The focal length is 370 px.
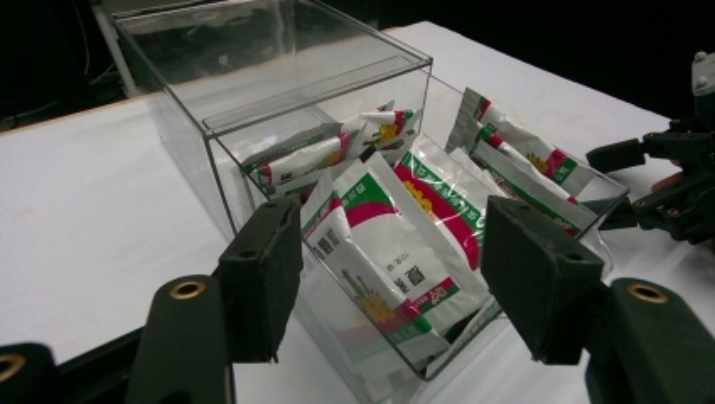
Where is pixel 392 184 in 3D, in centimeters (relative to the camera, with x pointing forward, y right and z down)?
(16.2, 1.5, -0.8)

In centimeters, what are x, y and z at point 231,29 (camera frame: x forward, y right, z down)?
(32.2, -11.1, -15.3)

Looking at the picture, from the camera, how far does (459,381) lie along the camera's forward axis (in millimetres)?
204

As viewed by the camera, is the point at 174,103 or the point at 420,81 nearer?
the point at 174,103

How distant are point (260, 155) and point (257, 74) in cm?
20.5

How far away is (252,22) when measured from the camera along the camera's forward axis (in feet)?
1.081

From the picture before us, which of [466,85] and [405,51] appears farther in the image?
[466,85]

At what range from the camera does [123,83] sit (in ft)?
5.132

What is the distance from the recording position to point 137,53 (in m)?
0.234

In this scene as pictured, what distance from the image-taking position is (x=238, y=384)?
19.9 centimetres

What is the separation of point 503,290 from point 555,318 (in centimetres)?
1.9

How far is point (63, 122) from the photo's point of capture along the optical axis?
362 millimetres

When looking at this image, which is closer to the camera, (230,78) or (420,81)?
(420,81)

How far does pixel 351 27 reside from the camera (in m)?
0.286

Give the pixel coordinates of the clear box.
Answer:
(279, 93)

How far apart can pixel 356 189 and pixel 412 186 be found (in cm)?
2.6

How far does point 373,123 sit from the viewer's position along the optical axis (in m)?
0.247

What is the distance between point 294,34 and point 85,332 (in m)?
0.301
